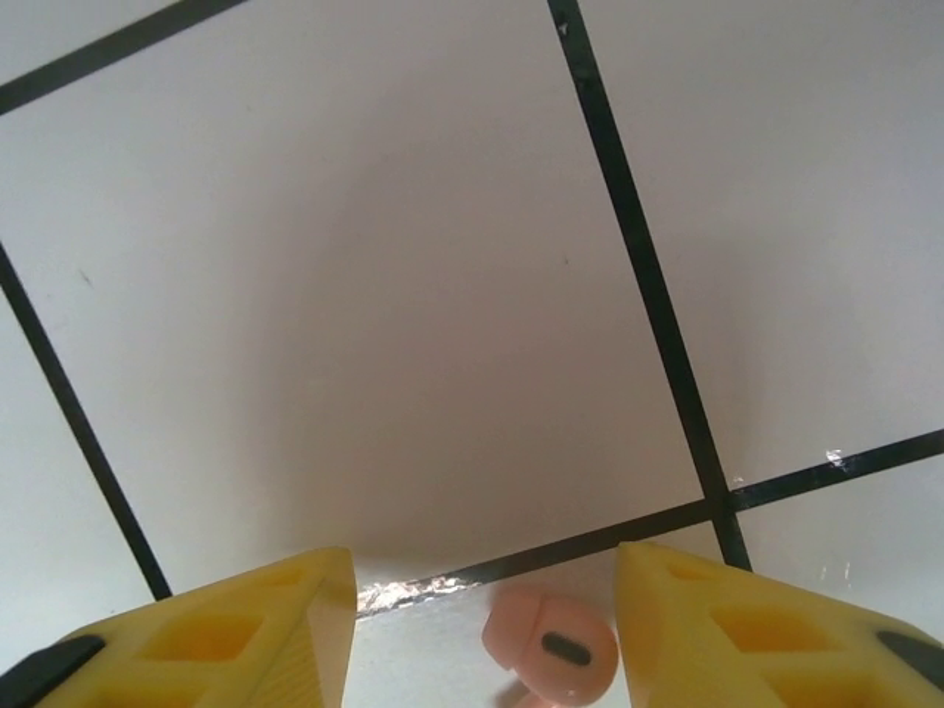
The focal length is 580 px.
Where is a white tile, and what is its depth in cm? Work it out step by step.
Position in the image: (313, 236)
Opposite edges: (72, 377), (610, 207)
Size in pixels = √((610 − 72)² + (377 − 207)²) = 564 px
Physical size ≈ 9.5 cm
Distance from the camera = focal length × physical size / size in pixels = 580 × 9.5 / 564 = 9.8 cm
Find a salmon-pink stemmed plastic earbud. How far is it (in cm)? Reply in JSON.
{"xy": [555, 640], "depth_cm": 9.9}
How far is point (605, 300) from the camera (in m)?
0.090
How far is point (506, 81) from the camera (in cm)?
8.5
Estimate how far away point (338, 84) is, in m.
0.087
